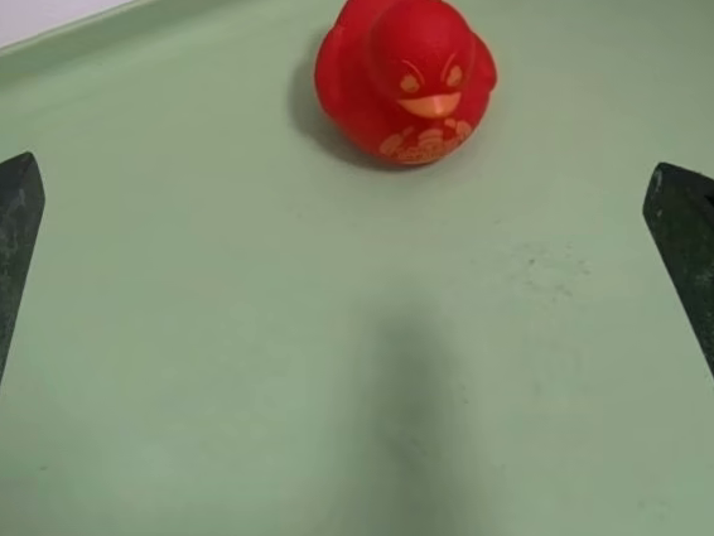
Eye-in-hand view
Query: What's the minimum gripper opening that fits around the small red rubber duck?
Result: 4.5 centimetres
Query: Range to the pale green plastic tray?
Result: 18.1 centimetres
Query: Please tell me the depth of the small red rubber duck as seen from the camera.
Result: 18.9 centimetres
